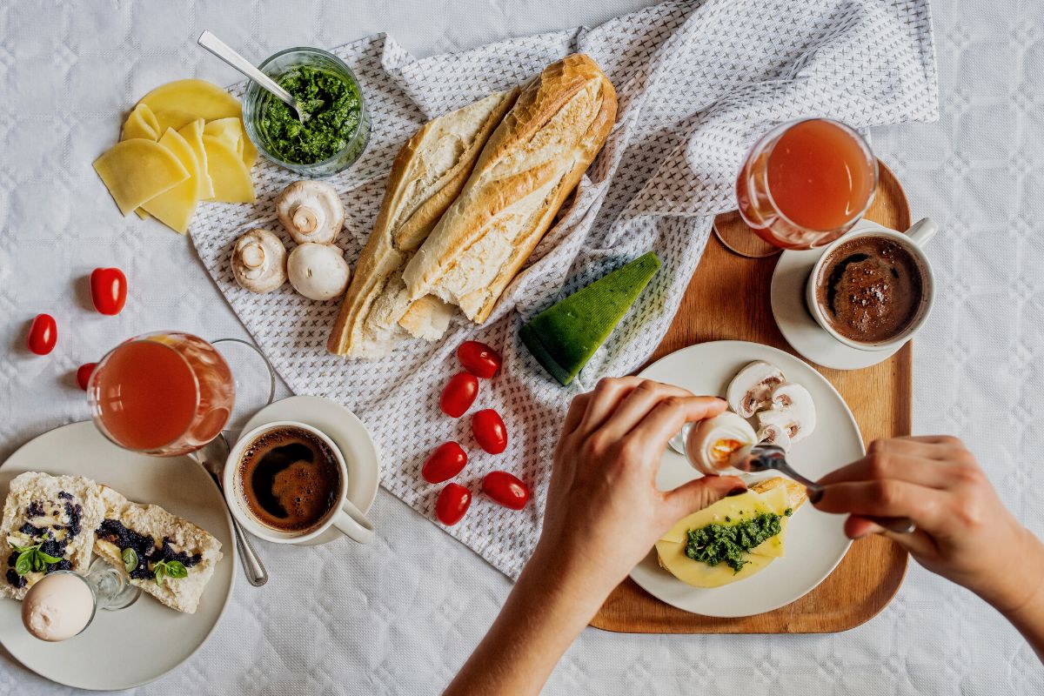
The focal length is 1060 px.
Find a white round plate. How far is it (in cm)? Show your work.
Location: (806, 456)
Opposite edges: (760, 345), (760, 612)
Apparent size = 612 - 345 = 267 px
Actual size ≈ 21.1 cm
Distance = focal length * actual size / apparent size = 1060 * 21.1 / 267 = 83.8 cm
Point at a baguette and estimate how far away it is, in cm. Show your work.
Location: (408, 230)
Opposite edges: (356, 357), (494, 94)
Apparent size = sqrt((494 - 356)^2 + (357 - 94)^2) = 297 px
Actual size ≈ 23.7 cm
Distance = focal length * actual size / apparent size = 1060 * 23.7 / 297 = 84.6 cm
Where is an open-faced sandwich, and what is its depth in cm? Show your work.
Location: (731, 535)
Opposite edges: (667, 570), (804, 493)
Apparent size = sqrt((804 - 667)^2 + (570 - 493)^2) = 157 px
Actual size ≈ 12.1 cm
Distance = focal length * actual size / apparent size = 1060 * 12.1 / 157 = 81.7 cm
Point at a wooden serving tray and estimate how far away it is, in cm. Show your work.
Location: (863, 399)
Opposite edges: (772, 632), (882, 165)
Apparent size = sqrt((882 - 772)^2 + (632 - 165)^2) = 480 px
Actual size ≈ 38.6 cm
Distance = focal length * actual size / apparent size = 1060 * 38.6 / 480 = 85.2 cm
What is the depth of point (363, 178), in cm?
87.3
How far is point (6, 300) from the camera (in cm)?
88.2
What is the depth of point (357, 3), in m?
0.886
